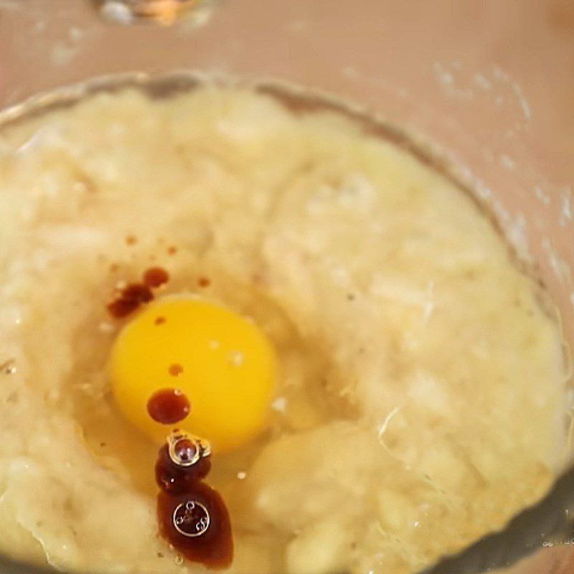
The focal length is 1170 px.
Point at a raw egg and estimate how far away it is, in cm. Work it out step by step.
Pixel: (195, 369)
Opposite edges: (116, 341), (271, 398)
Size in the image = √((271 − 116)² + (398 − 341)²) = 165 px
Real size ≈ 3.9 cm
Distance = focal length × real size / size in the image = 1170 × 3.9 / 165 = 27.7 cm
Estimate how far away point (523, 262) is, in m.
0.304
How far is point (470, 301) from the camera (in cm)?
29.3
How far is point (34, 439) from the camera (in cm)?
26.8
